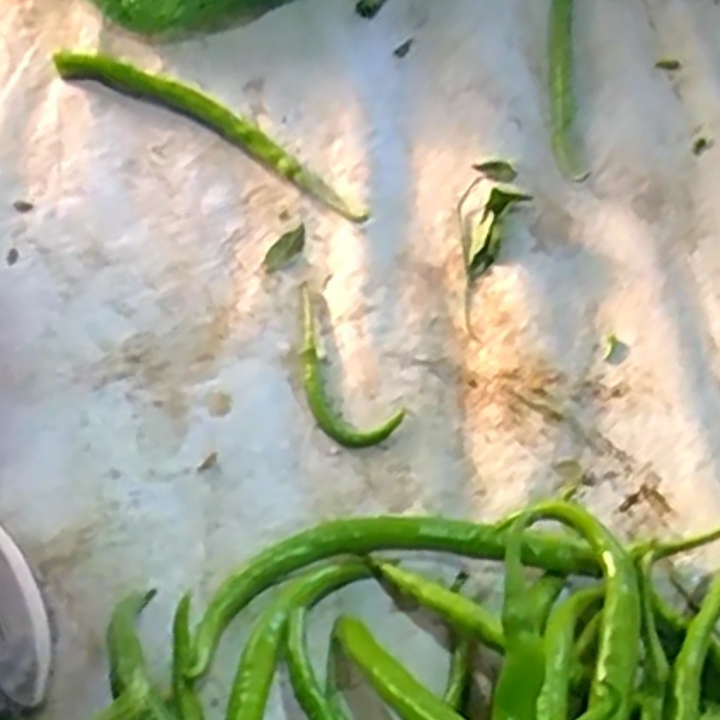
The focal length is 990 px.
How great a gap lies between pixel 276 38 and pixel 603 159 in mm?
231

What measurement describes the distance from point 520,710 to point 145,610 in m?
0.20

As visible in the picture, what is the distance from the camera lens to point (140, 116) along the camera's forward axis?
2.043 ft

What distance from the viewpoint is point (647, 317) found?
56.2 cm

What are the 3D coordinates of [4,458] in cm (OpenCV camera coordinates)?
(-18.3, 5.1, 52.5)

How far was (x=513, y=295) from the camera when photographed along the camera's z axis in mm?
568

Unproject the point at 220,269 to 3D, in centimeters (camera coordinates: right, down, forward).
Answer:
(-8.1, -5.3, 58.2)

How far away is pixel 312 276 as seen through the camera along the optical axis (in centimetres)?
58.2

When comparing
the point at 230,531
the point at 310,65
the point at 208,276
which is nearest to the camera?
the point at 230,531

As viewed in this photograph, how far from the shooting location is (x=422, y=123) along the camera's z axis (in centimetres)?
62.6

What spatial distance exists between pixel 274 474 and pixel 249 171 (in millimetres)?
198

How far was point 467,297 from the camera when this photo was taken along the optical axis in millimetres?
570

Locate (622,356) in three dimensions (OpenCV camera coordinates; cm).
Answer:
(14.8, -0.2, 55.3)

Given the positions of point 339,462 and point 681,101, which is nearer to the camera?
point 339,462

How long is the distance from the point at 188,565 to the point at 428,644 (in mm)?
125

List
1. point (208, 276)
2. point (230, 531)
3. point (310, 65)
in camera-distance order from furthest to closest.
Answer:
point (310, 65), point (208, 276), point (230, 531)

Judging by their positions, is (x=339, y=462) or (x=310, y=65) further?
(x=310, y=65)

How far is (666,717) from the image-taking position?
1.339ft

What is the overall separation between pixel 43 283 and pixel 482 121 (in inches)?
11.01

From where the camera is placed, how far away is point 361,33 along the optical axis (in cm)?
66.2

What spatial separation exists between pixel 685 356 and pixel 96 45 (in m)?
0.42

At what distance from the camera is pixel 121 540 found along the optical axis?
505mm

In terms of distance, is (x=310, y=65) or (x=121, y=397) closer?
(x=121, y=397)
